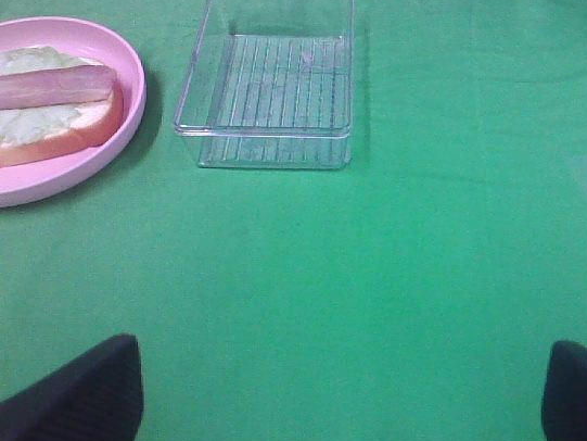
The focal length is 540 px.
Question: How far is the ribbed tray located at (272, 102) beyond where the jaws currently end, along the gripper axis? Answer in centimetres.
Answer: Something like 38.4 centimetres.

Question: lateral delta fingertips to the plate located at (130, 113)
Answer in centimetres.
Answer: Maybe 16.2 centimetres to the left.

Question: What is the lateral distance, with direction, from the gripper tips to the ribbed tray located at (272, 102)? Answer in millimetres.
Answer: I'd say 57 millimetres to the left.

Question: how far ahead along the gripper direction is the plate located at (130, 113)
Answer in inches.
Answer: Around 13.1 inches to go.

